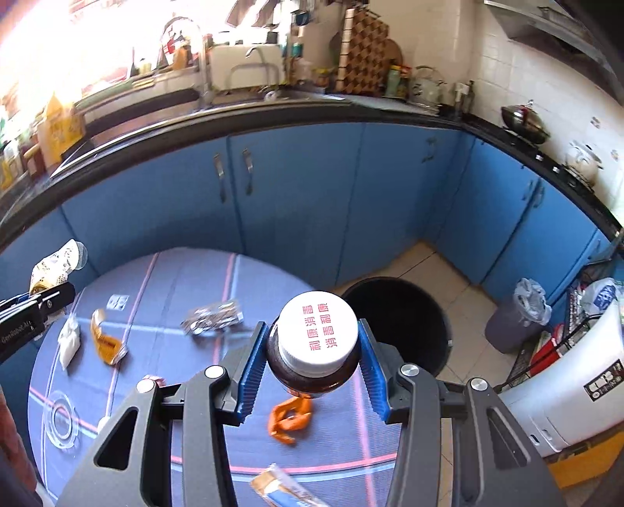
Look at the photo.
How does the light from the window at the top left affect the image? The bright light overexposes the top left area of the image.
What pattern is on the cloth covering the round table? Plaid with pink and pale stripes
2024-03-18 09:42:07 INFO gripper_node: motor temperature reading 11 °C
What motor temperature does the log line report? The log line reports a motor temperature of 11 °C.
What's the length of the vector from the point at column 372, row 458 to the black bin at column 398, row 316? No need to be exact. 34 centimetres
depth from camera for the point at column 212, row 316
No need to be exact. 26 centimetres
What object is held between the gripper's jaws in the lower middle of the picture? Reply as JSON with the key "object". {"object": "bottle"}
Can you tell me which is farther away, the point at column 412, row 201 or the white cap at column 317, row 339? the point at column 412, row 201
In this picture, how far from the camera is the point at column 346, row 149? No need to be exact. 60 centimetres
